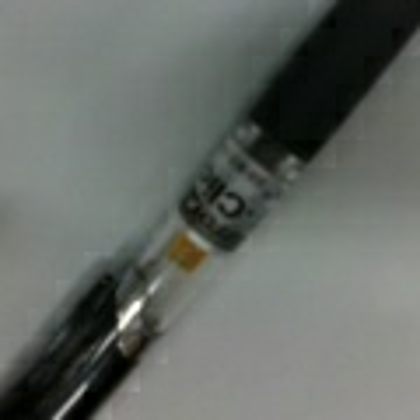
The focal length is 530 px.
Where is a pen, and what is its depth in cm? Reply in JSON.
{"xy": [92, 344], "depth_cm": 9.1}
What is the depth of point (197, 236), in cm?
8.1
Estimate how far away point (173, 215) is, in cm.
8.5
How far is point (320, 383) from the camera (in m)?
0.104
